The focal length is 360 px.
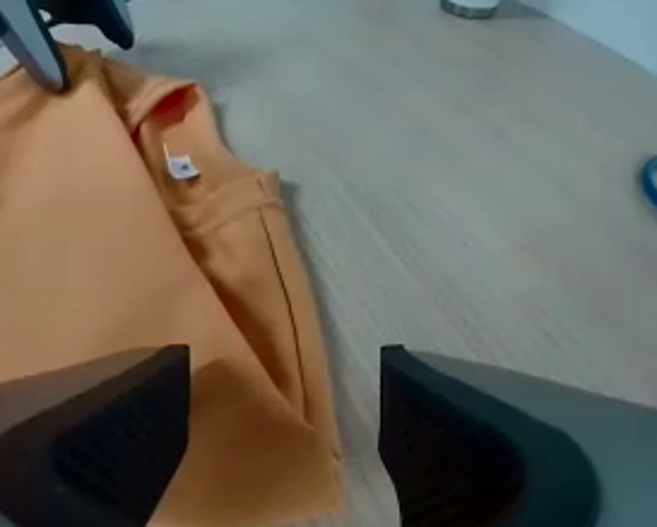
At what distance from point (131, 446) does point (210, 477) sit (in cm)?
6.8

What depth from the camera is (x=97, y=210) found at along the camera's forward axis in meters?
0.181

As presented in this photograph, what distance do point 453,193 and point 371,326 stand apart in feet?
0.315

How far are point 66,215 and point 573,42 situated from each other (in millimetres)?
494

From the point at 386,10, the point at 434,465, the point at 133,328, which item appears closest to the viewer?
the point at 434,465

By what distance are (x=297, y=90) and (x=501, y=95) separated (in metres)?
0.167

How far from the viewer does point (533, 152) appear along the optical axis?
0.228m

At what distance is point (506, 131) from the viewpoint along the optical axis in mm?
241

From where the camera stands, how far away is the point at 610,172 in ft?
0.720

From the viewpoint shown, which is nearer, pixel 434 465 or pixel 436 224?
pixel 434 465

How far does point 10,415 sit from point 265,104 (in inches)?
9.96

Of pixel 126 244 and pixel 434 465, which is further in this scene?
pixel 126 244

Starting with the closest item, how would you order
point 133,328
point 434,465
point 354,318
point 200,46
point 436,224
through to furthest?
1. point 434,465
2. point 133,328
3. point 354,318
4. point 436,224
5. point 200,46

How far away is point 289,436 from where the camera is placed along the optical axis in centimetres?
12.8

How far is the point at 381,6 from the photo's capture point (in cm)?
35.7

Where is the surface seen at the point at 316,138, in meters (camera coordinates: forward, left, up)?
(0.234, 0.007, 0.083)

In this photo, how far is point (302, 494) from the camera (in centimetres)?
12.1

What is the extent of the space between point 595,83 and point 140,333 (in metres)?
0.402

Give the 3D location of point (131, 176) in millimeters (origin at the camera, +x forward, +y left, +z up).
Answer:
(187, 114, 46)

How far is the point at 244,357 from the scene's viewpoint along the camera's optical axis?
0.457 ft

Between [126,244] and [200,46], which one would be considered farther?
[200,46]

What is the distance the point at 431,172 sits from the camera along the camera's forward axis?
219 millimetres

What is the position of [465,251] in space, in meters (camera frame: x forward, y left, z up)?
(0.190, -0.072, 0.005)
